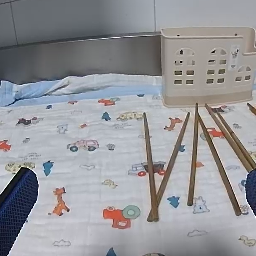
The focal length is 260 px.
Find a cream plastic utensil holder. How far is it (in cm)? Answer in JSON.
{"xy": [210, 65], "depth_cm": 46.6}
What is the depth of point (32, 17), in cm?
54.1
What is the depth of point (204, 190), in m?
0.320
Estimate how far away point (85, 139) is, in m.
0.425
